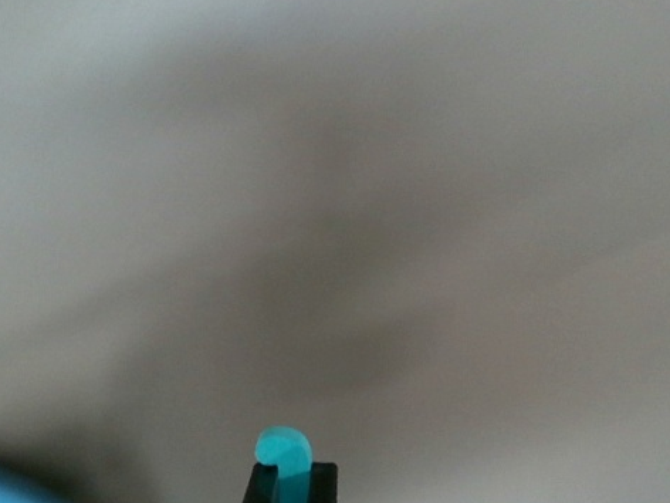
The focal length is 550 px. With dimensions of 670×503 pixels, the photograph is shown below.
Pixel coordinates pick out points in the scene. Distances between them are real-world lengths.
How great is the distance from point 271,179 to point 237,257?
3.5 centimetres

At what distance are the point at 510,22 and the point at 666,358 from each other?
0.591 feet

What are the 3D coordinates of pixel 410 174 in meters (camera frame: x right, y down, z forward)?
(0.030, -0.030, 0.221)

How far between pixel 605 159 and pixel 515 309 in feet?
0.238

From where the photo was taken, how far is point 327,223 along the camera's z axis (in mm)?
223

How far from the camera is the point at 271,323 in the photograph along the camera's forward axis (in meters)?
0.235

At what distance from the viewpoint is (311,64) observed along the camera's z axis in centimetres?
20.2

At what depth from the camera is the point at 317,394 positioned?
24.9 cm

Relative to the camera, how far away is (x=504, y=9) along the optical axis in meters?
0.205

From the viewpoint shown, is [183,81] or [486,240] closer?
[183,81]

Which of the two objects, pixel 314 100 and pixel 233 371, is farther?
pixel 233 371

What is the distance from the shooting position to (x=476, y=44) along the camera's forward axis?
0.682 ft

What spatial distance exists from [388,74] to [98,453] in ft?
0.678

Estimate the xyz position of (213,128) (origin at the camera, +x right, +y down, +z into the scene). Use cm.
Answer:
(-4.5, -4.5, 20.5)

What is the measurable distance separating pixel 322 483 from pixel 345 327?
0.101 m

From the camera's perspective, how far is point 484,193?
8.98 inches

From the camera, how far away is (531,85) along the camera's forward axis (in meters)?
0.216

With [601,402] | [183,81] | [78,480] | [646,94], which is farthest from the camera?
[601,402]

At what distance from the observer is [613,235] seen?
0.794 feet

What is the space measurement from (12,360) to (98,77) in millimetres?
122

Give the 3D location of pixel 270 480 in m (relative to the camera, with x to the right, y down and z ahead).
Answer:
(-0.017, 0.062, 0.144)

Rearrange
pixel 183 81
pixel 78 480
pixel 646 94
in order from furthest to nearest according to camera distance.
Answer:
pixel 78 480, pixel 646 94, pixel 183 81
